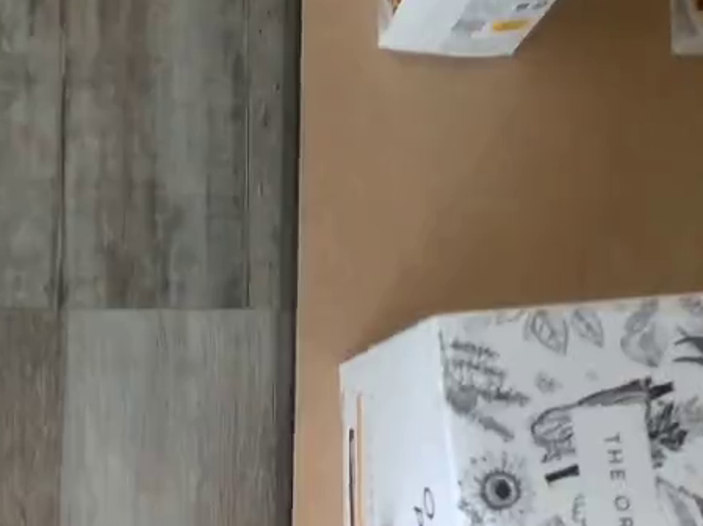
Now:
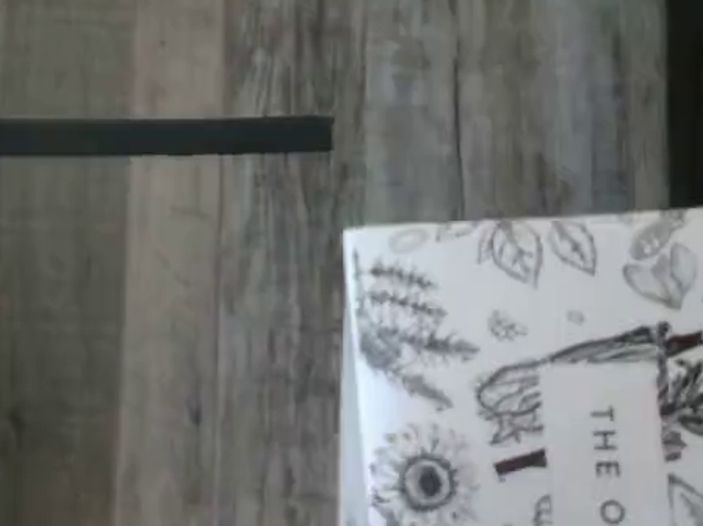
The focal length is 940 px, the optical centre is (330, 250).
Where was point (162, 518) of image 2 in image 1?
out of view
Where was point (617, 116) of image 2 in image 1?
[235, 140]
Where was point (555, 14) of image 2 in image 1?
[173, 33]
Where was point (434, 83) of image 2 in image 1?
[38, 101]
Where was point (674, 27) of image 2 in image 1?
[294, 50]
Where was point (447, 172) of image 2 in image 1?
[47, 196]
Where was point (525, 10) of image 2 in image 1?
[141, 27]
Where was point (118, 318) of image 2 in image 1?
out of view
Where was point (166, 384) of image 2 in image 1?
out of view
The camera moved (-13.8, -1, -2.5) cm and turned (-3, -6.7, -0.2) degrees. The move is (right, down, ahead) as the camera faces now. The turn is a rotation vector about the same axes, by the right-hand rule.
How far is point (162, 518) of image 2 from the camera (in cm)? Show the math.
In image 1: out of view, so can't triangulate
Estimated depth ≈ 45.1 cm
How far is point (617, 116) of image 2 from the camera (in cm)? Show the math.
In image 1: (235, 140)
Lens distortion: small
Corrected for the turn = (235, 140) rotated by (3, 6.7, 0.2) degrees = (345, 90)
Parallax in x = 345 - 617 = -272 px
Pixels from centre = 345 - 330 = 15 px
Depth = (focal length × move right - pixels from centre × move ahead) / parallax = (940 × (-13.8) - 15 × (-2.5)) / (-272) = (-12972 - (-37.5)) / (-272) = -12934.5 / (-272) = 47.6 cm
